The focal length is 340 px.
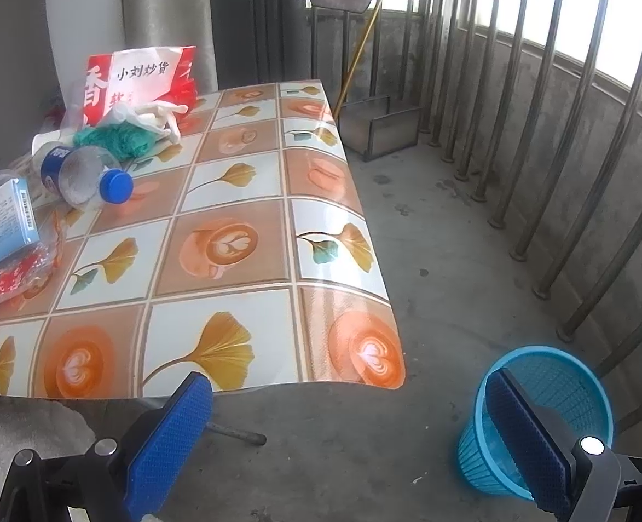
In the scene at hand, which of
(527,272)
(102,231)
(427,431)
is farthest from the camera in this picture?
(527,272)

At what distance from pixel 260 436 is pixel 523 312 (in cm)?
70.1

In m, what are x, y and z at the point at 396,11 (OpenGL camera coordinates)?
(0.338, 1.238, -1.300)

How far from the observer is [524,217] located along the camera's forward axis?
3.068 feet

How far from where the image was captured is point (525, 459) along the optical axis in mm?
68

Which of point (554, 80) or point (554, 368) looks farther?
point (554, 80)

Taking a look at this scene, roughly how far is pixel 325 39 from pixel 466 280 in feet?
4.306

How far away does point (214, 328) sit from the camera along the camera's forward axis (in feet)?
0.614

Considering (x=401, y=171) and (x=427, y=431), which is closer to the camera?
(x=427, y=431)

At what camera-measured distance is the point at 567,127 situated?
615mm

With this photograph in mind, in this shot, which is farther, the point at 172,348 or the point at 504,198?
the point at 504,198

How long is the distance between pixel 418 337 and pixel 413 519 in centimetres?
40.1

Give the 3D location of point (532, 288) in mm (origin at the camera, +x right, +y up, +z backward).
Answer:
(593, -72, -813)

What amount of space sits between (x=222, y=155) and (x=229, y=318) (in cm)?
23.0

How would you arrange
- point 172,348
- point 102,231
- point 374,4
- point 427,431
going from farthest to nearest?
1. point 374,4
2. point 427,431
3. point 102,231
4. point 172,348

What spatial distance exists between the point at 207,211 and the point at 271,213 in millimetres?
58

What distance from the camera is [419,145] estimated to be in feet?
4.675

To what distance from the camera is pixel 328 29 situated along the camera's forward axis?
4.424ft

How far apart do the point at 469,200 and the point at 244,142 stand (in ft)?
3.179

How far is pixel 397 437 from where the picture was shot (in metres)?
0.564

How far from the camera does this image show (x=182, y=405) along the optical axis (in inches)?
3.41

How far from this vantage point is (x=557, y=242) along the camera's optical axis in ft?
2.712

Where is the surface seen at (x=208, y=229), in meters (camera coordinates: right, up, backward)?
(-0.088, 0.025, -0.255)
